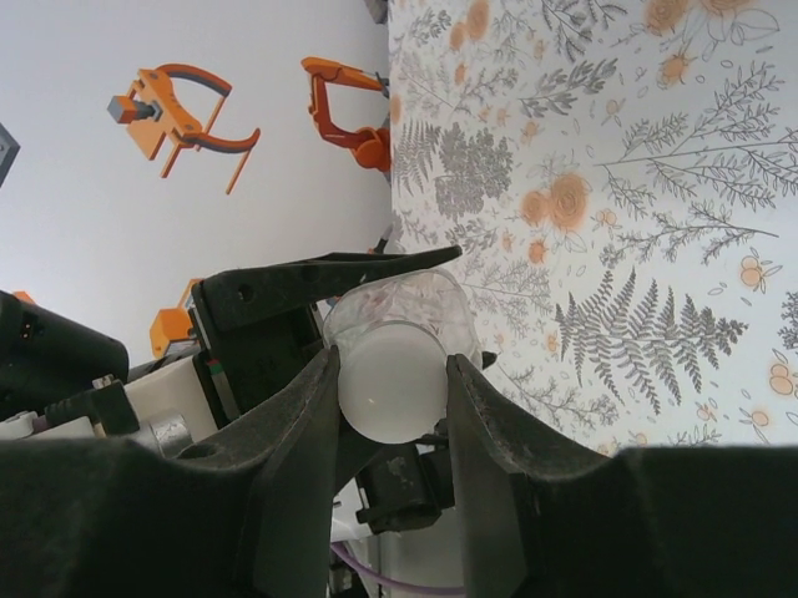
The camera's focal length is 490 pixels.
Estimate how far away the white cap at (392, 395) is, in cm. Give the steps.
True span ≈ 3.9 cm
Opposite edges: (391, 321), (394, 443)
Span in pixels = √((394 - 391)² + (443 - 321)²) = 122 px
Distance = focal length · true span / span in pixels = 490 · 3.9 / 122 = 15.7 cm
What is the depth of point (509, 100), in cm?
44.8
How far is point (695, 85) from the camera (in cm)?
28.6
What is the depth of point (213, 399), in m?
0.20
